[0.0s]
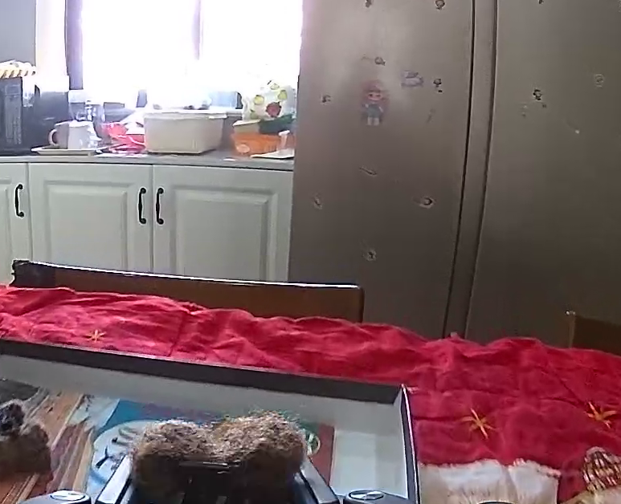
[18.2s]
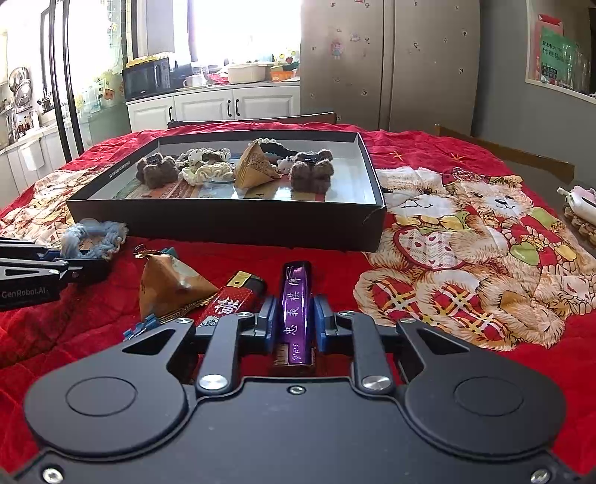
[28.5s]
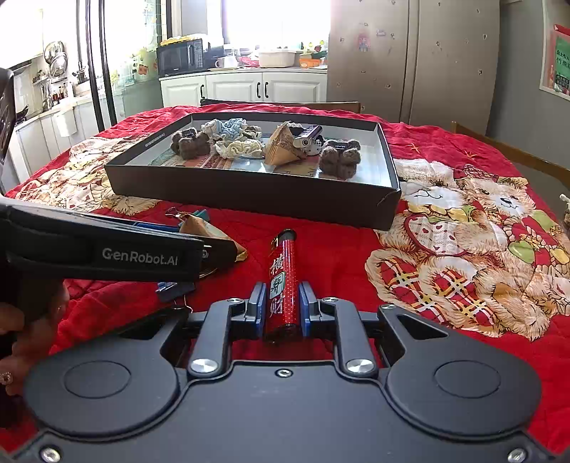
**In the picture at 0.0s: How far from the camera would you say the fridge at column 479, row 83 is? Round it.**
1.3 m

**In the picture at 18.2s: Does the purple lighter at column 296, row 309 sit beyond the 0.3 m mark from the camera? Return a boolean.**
false

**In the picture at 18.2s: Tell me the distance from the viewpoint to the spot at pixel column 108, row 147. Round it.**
0.5 m

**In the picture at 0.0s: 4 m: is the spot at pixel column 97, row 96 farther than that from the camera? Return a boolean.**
false

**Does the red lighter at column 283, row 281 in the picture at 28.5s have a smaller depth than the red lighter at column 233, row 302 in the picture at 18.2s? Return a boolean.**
true

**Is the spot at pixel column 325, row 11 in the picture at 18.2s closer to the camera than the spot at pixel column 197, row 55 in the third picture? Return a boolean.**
true

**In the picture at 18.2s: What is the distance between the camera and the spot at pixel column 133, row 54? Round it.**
1.7 m

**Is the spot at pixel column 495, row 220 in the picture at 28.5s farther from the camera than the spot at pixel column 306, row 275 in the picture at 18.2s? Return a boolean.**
true

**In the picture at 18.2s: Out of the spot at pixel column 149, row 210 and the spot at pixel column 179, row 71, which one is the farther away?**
the spot at pixel column 179, row 71

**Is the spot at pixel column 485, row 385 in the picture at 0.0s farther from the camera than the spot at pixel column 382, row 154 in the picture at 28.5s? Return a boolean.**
true

